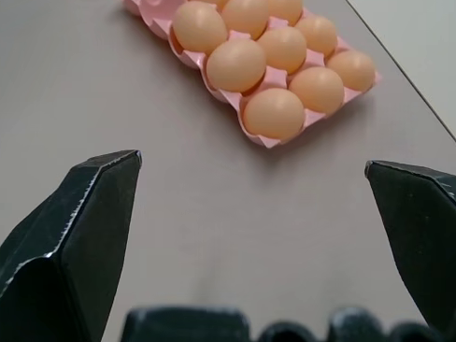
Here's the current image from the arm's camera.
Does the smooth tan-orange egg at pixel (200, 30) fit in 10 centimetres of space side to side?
yes

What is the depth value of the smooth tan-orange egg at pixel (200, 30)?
11.3 inches

